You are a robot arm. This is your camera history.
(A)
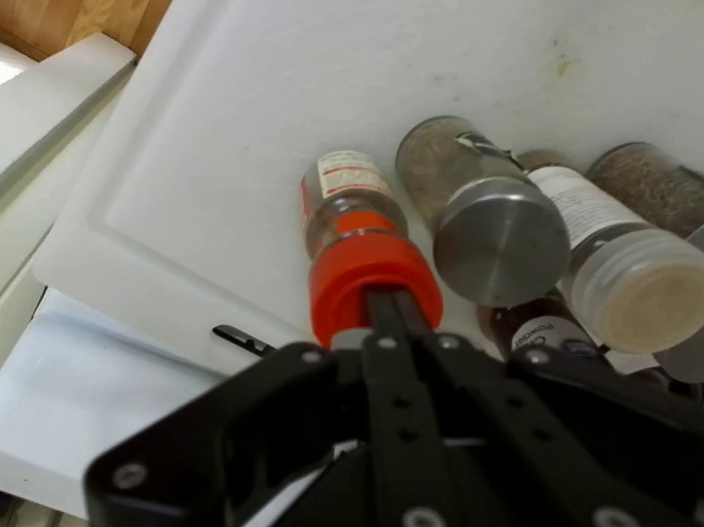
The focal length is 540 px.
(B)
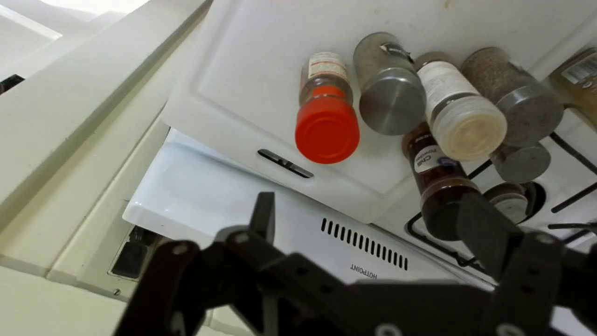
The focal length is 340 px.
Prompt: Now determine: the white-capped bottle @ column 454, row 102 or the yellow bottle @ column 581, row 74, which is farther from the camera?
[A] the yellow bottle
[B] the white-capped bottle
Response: A

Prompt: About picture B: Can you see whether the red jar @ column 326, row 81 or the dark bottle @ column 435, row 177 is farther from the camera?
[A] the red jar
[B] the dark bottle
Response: B

